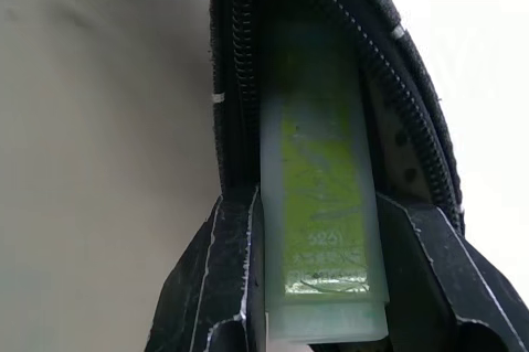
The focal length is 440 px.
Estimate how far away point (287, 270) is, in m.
0.079
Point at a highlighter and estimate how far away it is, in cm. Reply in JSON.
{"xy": [323, 219], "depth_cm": 8.4}
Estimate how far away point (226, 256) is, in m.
0.068
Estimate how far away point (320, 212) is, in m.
0.085
